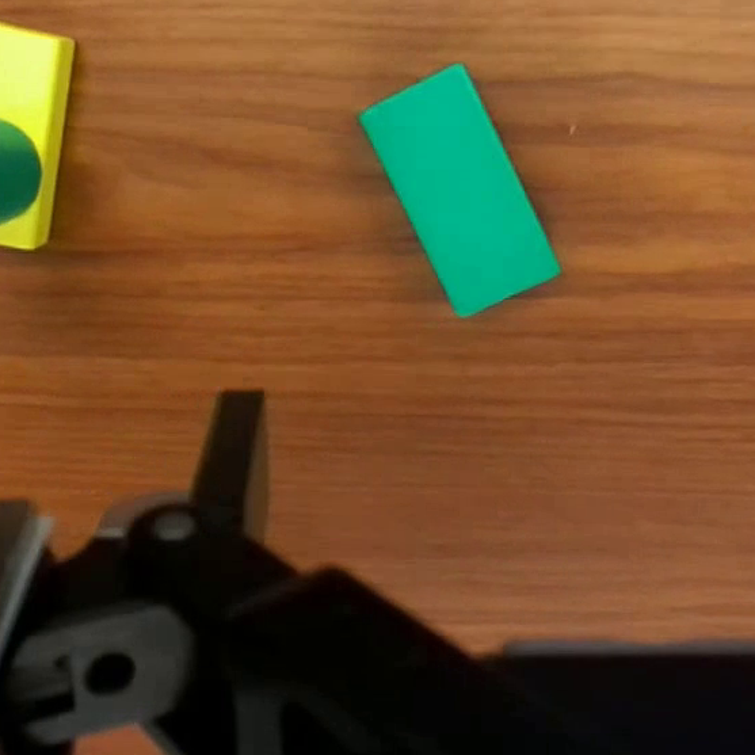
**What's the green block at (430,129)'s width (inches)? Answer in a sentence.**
To grasp the green block at (430,129), the gripper must open about 1.1 inches.

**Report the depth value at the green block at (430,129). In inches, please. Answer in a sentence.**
The depth of the green block at (430,129) is 9.7 inches.

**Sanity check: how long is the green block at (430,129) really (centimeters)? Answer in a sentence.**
At full length, the green block at (430,129) measures close to 5.8 centimeters.

